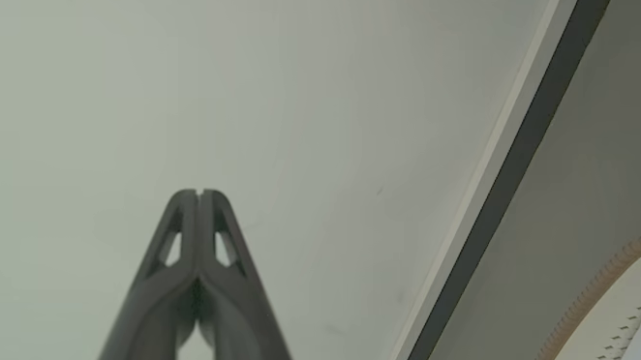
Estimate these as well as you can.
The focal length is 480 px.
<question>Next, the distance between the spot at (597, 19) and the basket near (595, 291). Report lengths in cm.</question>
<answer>~35.1 cm.</answer>
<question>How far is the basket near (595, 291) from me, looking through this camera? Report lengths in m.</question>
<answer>~0.451 m.</answer>
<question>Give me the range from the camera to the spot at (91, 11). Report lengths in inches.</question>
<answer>~18.3 in.</answer>
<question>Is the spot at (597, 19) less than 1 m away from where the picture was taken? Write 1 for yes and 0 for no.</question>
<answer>1</answer>
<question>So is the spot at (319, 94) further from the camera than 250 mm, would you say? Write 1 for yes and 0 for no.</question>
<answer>1</answer>
